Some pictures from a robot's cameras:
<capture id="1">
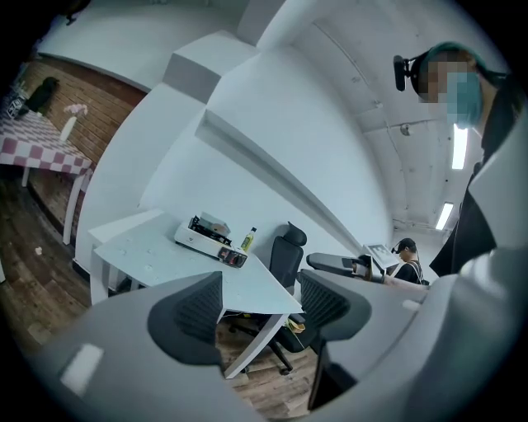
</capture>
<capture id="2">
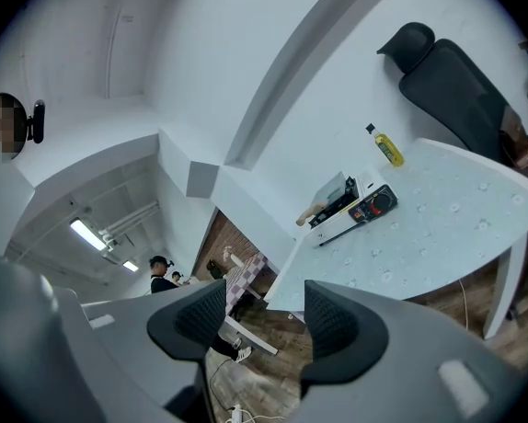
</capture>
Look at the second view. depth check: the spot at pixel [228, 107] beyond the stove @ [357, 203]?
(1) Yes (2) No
1
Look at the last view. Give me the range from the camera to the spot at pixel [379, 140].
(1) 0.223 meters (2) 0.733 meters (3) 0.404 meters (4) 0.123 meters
3
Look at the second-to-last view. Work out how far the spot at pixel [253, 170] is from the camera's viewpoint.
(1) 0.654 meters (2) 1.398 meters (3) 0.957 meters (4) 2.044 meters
3
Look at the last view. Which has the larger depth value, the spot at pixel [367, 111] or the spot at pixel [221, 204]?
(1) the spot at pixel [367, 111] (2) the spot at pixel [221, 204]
2
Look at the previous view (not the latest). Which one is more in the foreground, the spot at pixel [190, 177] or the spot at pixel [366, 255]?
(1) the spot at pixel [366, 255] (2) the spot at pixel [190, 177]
1
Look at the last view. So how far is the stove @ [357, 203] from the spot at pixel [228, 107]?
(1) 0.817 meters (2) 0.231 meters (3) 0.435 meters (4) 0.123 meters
1
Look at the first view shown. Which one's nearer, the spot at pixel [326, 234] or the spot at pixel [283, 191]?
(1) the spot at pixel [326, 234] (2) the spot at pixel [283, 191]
2
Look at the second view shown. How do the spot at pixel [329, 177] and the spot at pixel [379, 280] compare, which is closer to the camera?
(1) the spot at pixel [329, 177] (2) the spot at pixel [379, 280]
2
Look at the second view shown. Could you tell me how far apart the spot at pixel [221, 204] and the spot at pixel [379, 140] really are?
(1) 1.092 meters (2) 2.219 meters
1
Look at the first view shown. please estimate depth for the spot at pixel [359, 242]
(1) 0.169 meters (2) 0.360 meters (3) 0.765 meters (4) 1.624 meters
4
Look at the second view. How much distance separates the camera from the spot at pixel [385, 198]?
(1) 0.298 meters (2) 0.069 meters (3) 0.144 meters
1
